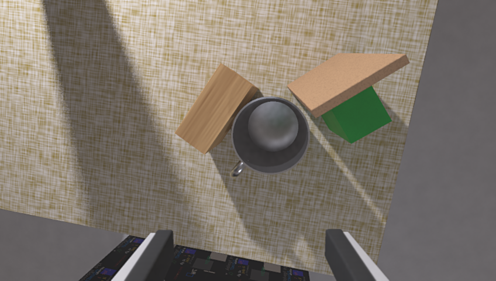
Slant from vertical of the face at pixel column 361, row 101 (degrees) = 90
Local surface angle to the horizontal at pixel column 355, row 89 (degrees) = 10
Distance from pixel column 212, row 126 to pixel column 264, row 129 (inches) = 4.0
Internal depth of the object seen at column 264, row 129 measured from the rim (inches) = 4.1
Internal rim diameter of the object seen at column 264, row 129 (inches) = 3.1
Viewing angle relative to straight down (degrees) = 10
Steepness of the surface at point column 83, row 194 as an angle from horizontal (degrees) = 0
